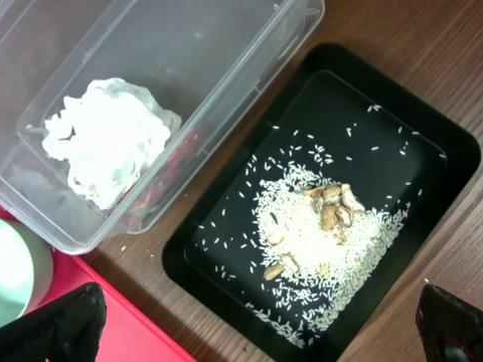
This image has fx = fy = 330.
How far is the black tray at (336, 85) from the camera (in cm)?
30.7
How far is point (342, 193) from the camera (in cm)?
32.5
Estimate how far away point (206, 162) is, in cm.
34.2
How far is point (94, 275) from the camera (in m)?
0.332
